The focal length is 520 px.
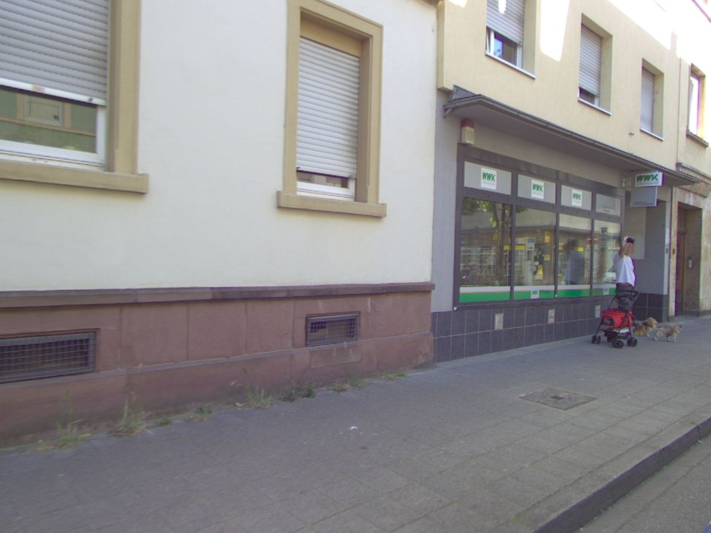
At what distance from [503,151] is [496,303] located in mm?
2183

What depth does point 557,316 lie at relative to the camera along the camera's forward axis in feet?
30.6

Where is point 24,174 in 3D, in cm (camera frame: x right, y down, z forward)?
(-231, -61, 346)

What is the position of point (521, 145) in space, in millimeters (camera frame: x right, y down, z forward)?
(2557, -1798, 8382)

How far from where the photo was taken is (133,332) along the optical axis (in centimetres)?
405

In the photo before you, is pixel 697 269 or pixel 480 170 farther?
pixel 697 269

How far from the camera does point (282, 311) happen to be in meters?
5.09

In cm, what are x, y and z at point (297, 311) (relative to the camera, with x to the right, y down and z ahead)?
(-59, 44, 523)

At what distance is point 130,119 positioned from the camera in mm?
4063

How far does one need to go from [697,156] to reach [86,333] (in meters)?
15.1

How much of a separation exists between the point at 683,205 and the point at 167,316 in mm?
15255

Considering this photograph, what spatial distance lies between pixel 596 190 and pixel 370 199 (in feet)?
19.8

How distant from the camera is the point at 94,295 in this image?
3.79m

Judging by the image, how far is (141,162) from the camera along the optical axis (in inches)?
164

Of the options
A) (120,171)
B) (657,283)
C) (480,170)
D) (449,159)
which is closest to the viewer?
(120,171)

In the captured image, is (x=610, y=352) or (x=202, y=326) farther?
(x=610, y=352)

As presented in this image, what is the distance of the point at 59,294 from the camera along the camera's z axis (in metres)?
3.61

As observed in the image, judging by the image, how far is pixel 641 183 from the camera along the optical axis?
1114cm

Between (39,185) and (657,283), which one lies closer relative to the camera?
(39,185)

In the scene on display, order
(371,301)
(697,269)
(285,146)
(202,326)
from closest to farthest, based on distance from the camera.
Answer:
(202,326) → (285,146) → (371,301) → (697,269)

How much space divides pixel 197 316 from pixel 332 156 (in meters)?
2.36

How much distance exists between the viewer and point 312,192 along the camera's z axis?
5704mm

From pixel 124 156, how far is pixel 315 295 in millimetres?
2281
